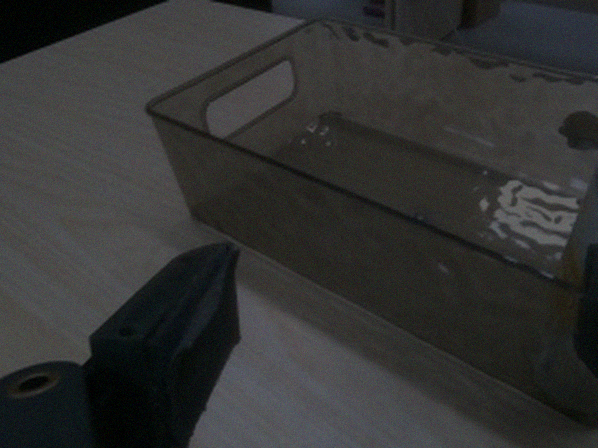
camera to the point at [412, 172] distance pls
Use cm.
32
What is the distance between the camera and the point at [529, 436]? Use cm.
18
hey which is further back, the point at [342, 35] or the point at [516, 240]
point at [342, 35]
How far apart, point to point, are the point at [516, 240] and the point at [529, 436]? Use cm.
12
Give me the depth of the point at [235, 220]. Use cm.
27
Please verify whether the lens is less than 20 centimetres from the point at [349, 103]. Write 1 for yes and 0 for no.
0
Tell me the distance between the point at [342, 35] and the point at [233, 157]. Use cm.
16
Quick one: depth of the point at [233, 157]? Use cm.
23
